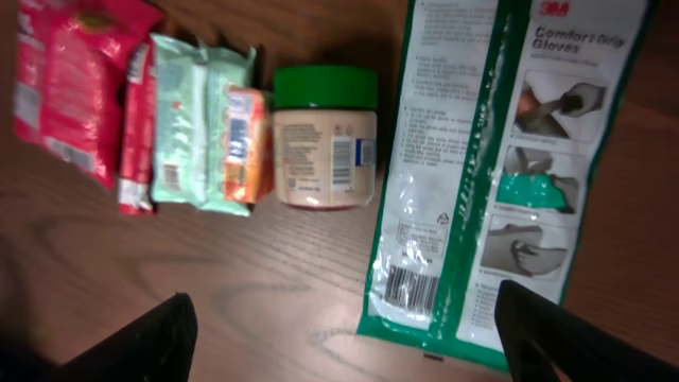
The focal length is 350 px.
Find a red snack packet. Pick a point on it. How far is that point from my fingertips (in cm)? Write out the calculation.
Where the fingertips would meet: pixel (335, 316), depth: about 9.5 cm
Red snack packet: pixel (140, 106), depth: about 28.3 cm
Forward = object depth - fingertip depth = 28.3 - 9.5 = 18.8 cm
Right of the fingertips: about -16.2 cm
Down from the fingertips: about -10.3 cm
Distance = sqrt(forward^2 + right^2 + down^2) = sqrt(18.8^2 + (-16.2)^2 + (-10.3)^2) = 26.9 cm
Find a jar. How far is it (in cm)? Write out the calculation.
Location: (324, 94)
Opposite edges: (325, 66), (325, 208)
Apparent span = 208 - 66 = 142 px
Real span: about 8.1 cm
Distance from the camera = focal length * real span / apparent span = 350 * 8.1 / 142 = 20.0 cm
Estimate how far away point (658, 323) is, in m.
0.23
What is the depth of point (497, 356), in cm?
25.2
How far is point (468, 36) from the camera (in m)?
0.22
